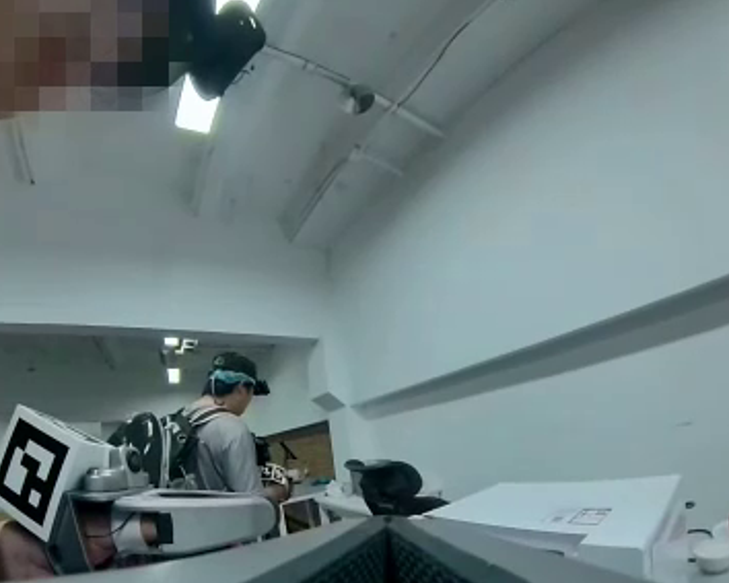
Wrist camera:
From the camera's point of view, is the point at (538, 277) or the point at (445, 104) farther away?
the point at (445, 104)
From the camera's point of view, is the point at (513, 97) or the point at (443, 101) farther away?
the point at (443, 101)
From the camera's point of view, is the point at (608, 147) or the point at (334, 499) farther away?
the point at (334, 499)
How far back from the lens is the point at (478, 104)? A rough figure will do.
roughly 1.9 m
